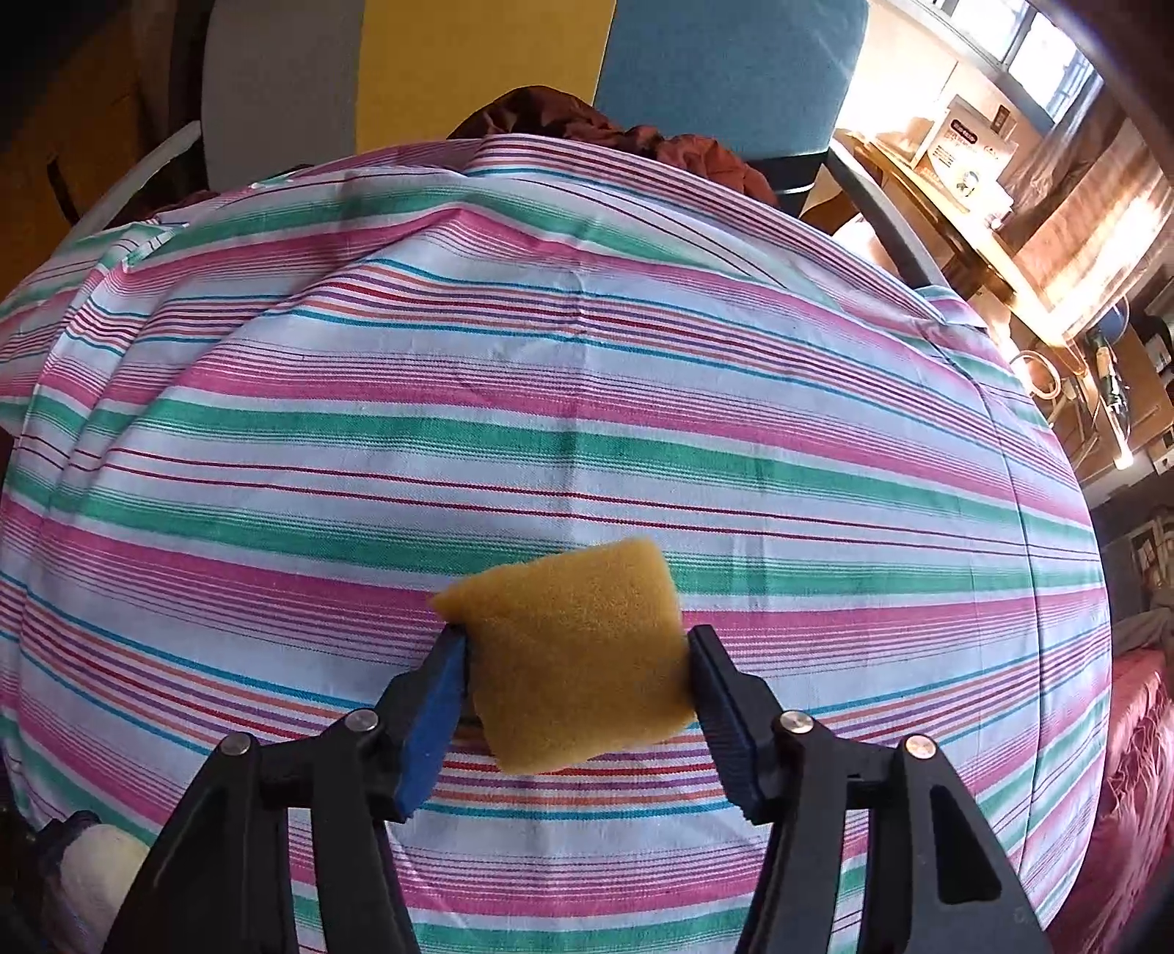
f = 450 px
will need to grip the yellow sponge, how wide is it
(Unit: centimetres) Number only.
5
